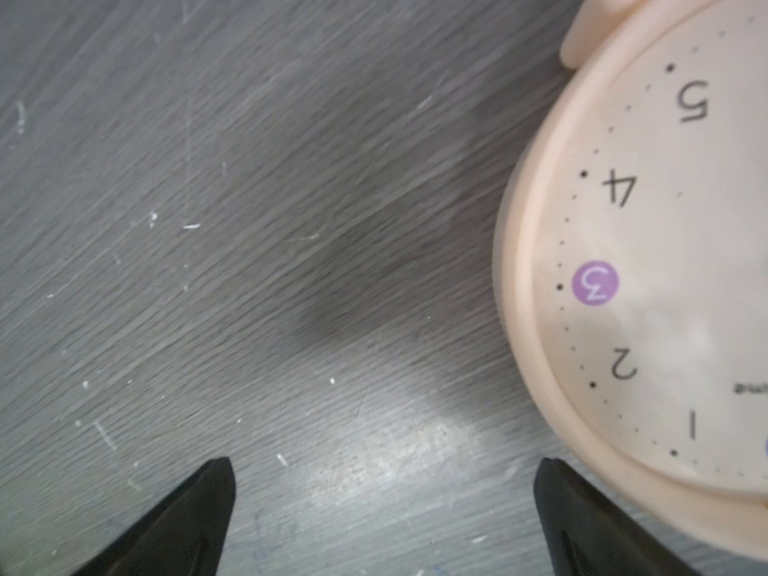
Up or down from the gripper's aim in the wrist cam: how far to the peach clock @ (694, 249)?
I'd say 62 mm up.

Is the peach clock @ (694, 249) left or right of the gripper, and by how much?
From here, 69 mm to the right.

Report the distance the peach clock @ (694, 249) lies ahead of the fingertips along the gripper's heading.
Roughly 9 mm.

